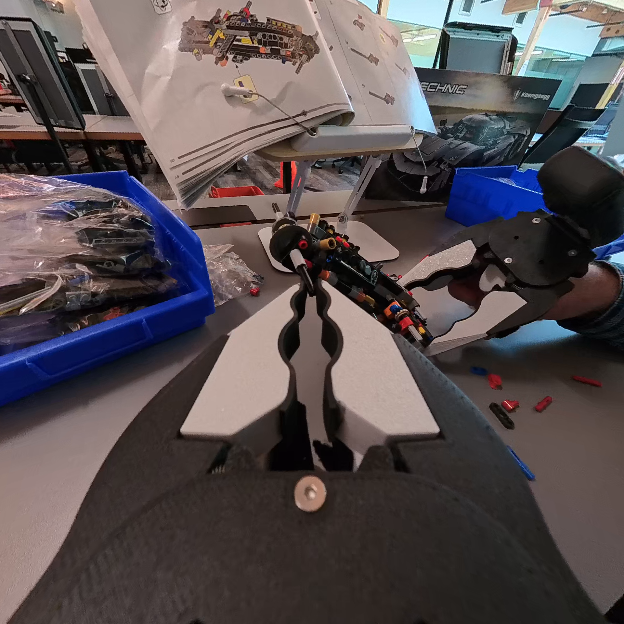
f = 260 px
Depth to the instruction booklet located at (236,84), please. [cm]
26 cm

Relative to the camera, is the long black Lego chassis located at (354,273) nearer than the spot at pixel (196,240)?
yes

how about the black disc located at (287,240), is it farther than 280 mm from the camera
no

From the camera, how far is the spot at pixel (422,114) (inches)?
17 in

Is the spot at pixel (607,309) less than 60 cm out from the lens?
yes

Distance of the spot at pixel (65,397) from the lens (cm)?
22 cm

